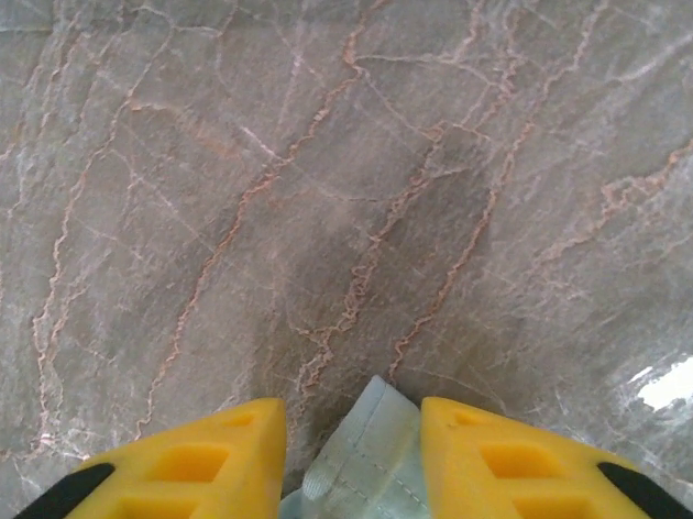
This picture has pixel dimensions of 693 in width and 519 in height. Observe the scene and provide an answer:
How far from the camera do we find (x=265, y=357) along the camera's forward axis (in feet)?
0.323

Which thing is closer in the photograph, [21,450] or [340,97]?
[340,97]

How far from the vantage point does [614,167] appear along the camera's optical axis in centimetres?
8.2

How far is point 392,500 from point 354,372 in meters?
0.028

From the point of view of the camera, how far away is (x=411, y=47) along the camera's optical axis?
8.5 cm

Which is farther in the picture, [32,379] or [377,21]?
[32,379]

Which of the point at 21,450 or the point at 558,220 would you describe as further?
the point at 21,450

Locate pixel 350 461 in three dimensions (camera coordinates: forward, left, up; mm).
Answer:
(90, -1, -42)

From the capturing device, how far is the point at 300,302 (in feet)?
0.313

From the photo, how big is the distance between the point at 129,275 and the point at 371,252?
0.188 feet

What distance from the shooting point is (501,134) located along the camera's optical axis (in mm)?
84

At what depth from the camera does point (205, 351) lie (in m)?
0.101

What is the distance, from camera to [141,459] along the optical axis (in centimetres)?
6.6

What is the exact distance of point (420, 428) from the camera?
0.308 feet

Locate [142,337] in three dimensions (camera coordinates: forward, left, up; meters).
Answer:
(0.103, 0.049, -0.018)

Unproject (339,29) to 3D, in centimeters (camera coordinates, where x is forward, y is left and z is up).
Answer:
(8.6, 0.1, 4.7)

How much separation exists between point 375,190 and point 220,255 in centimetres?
3.8

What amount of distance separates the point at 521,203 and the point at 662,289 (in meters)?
0.032

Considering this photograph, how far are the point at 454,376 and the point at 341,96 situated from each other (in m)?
0.064

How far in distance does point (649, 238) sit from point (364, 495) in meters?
0.078

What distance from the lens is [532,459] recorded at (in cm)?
7.0
